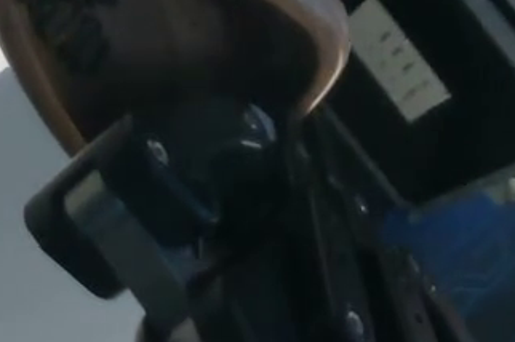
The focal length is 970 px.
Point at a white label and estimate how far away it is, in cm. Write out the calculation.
Position in the image: (381, 45)
Edge pixels: (355, 12), (431, 110)
Span in pixels = √((431 − 355)² + (110 − 12)²) = 124 px
Physical span ≈ 31.6 cm
Depth = focal length × physical span ÷ span in pixels = 970 × 31.6 ÷ 124 = 247.2 cm
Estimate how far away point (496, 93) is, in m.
2.23
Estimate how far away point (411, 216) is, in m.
2.94
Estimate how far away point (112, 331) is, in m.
1.41
